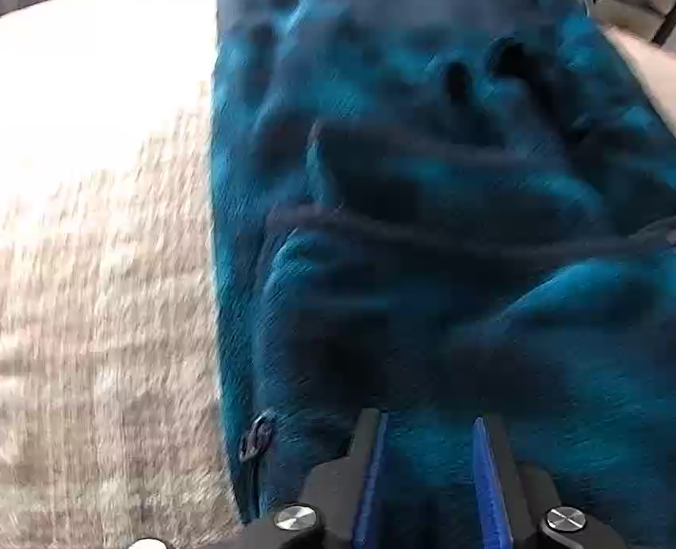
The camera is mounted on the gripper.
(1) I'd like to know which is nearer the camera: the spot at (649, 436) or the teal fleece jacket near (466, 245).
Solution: spot at (649, 436)
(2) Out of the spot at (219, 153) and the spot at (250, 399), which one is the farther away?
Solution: spot at (219, 153)
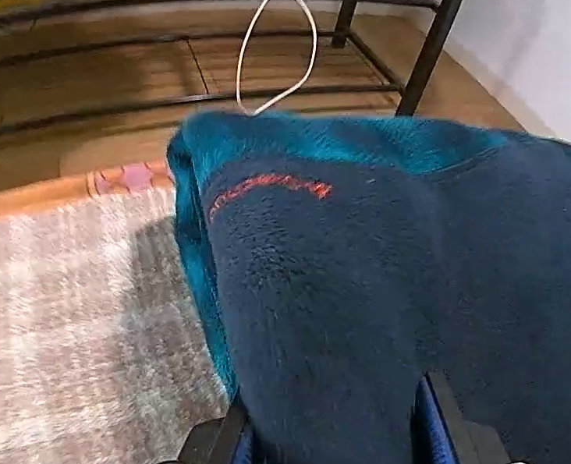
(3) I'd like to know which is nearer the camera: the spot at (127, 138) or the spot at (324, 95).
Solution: spot at (127, 138)
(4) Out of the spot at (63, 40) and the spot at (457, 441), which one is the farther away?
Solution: spot at (63, 40)
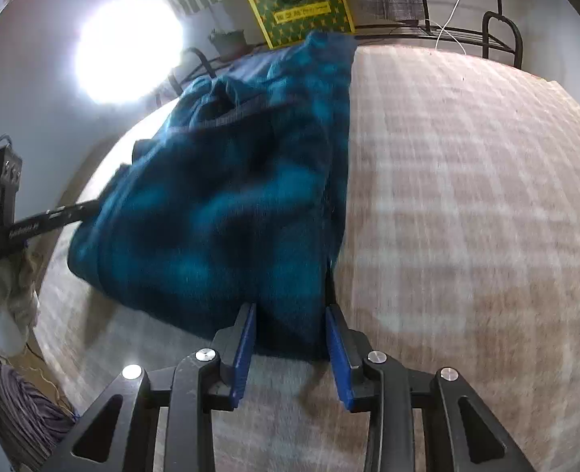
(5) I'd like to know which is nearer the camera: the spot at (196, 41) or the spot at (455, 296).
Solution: spot at (455, 296)
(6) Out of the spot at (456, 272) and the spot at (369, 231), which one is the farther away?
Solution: spot at (369, 231)
